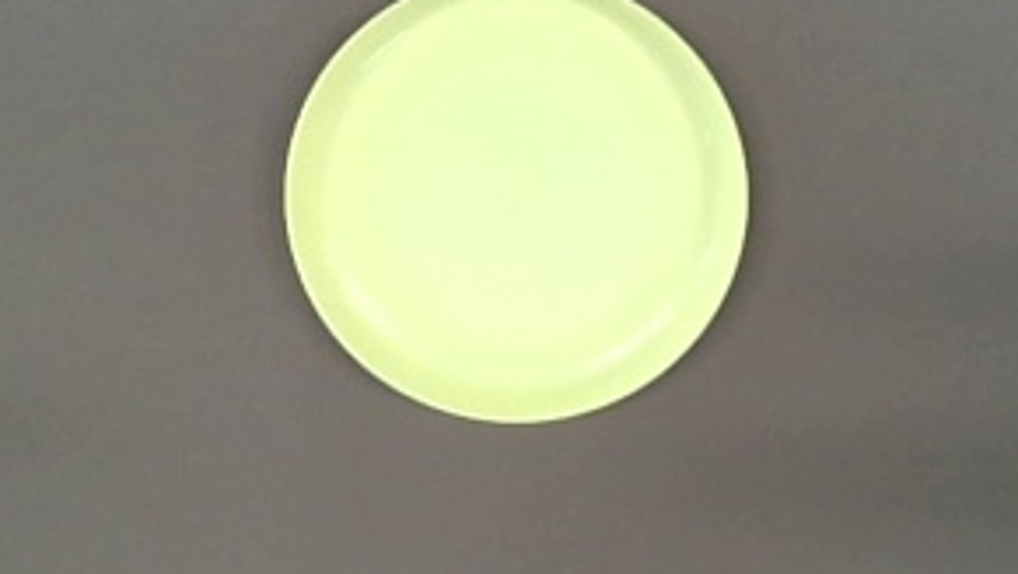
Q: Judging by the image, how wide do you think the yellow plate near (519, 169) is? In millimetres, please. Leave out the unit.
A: 185
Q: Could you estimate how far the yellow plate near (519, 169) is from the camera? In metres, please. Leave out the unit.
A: 0.555
